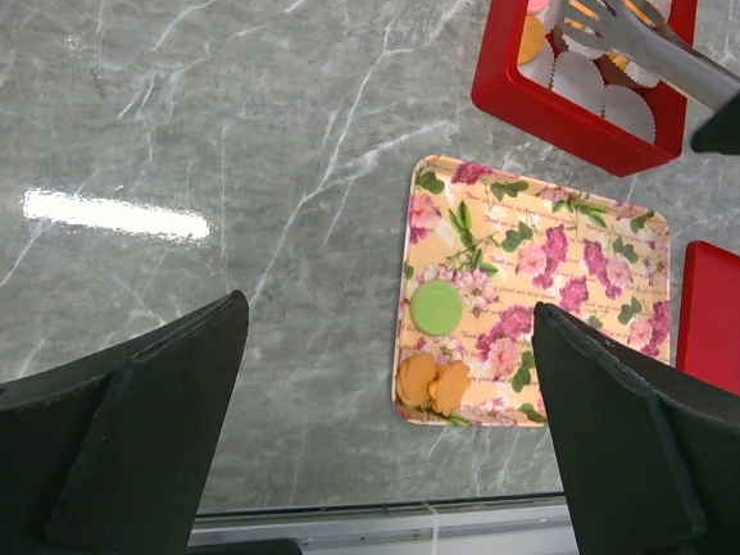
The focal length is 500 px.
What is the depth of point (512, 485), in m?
0.423
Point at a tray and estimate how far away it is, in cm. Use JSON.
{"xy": [517, 241], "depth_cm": 44.9}
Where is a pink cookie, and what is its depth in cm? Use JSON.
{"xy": [540, 0], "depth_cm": 48.2}
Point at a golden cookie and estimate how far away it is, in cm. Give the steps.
Position in the image: (534, 41)
Edge pixels: (529, 60), (537, 19)
Span in pixels = sqrt((537 - 529)^2 + (60 - 19)^2) = 42 px
True span ≈ 3.7 cm
Distance from the camera = focal length * true span / span in pixels = 500 * 3.7 / 42 = 44.0 cm
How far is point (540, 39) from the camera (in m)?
0.458
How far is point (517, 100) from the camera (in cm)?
42.2
